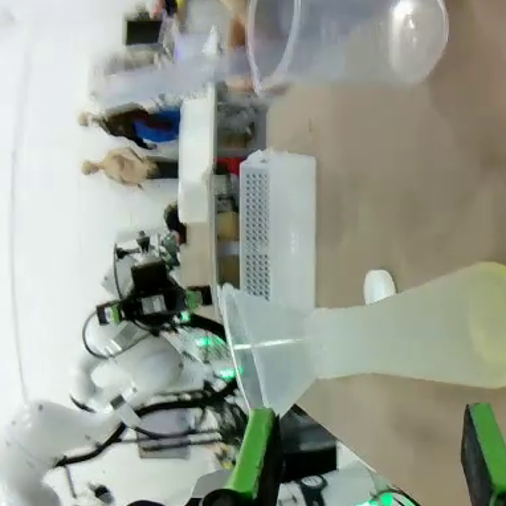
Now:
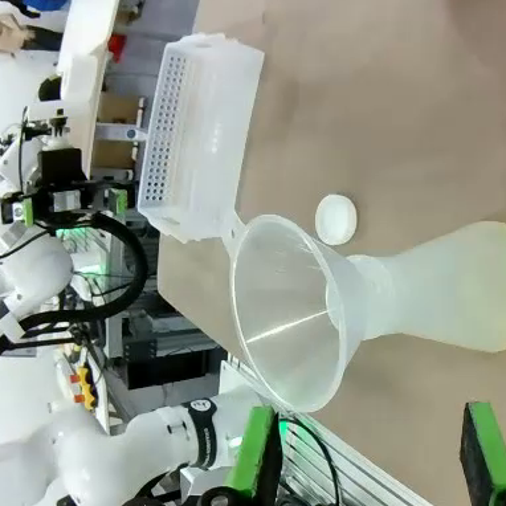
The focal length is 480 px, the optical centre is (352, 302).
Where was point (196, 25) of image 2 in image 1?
[268, 141]
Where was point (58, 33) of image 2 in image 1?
[175, 162]
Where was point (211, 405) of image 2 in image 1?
[322, 481]
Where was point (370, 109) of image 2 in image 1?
[390, 188]
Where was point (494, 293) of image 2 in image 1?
[463, 326]
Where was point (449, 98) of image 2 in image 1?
[441, 162]
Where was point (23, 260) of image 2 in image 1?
[133, 357]
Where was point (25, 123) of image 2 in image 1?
[116, 245]
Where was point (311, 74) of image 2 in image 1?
[348, 168]
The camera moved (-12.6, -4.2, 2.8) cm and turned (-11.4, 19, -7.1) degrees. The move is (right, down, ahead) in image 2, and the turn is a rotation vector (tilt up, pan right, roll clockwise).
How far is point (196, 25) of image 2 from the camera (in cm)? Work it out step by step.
Match in image 1: (268, 141)
Lens distortion: too large to triangulate
Depth by eye ≈ 73.1 cm
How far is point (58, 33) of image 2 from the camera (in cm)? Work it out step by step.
Match in image 1: (175, 162)
Lens distortion: too large to triangulate
Depth by eye ≈ 299.6 cm
